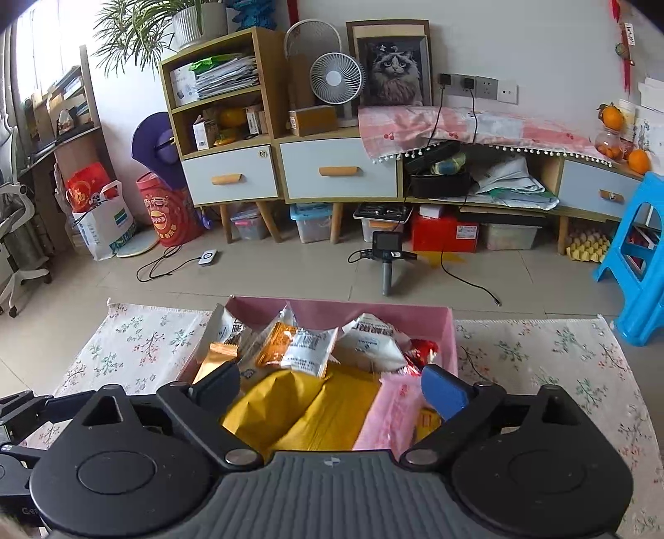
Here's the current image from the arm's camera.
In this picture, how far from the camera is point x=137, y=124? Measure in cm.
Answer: 114.4 cm or so.
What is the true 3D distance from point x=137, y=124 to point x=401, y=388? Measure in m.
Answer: Approximately 1.666 m.
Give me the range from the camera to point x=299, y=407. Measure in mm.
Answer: 239 mm.
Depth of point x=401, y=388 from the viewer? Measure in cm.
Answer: The camera is 22.9 cm from point x=401, y=388.
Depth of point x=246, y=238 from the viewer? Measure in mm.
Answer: Roughly 1218 mm.
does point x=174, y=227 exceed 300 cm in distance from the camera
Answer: no
